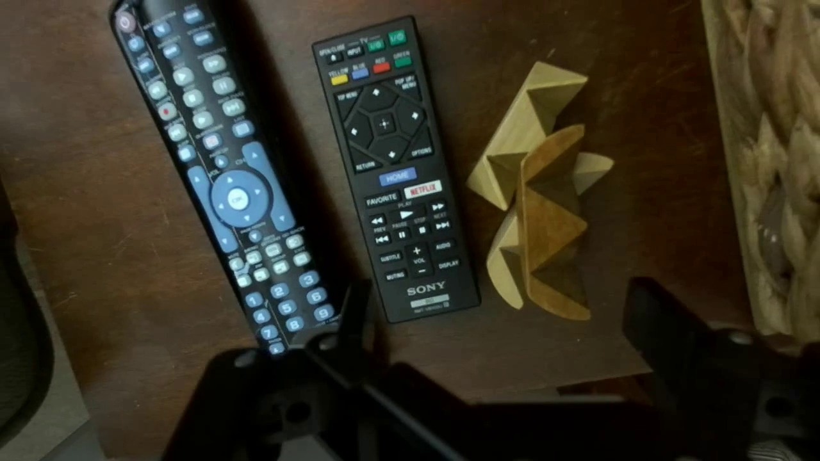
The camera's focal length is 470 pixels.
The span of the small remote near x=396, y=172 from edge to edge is 43 mm.
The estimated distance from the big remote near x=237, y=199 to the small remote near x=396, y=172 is 69 mm.
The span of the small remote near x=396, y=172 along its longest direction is 127 mm.
